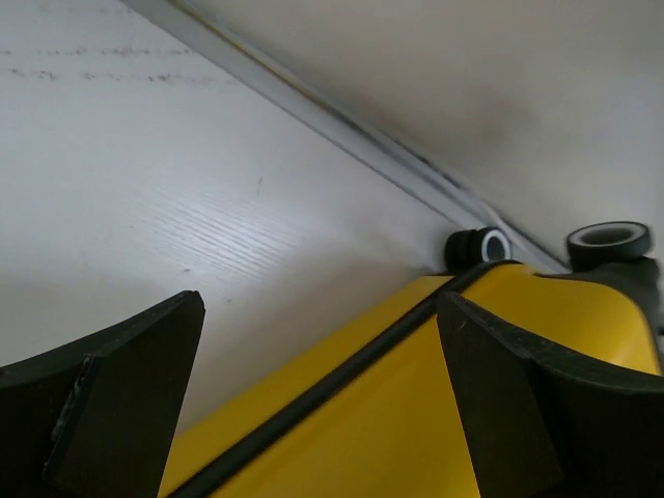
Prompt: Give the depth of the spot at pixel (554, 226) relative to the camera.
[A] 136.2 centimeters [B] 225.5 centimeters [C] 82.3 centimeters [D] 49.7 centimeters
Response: D

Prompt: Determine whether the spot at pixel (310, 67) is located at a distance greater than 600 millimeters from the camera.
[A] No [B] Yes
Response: A

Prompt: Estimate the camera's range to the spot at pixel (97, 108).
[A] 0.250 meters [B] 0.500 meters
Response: A

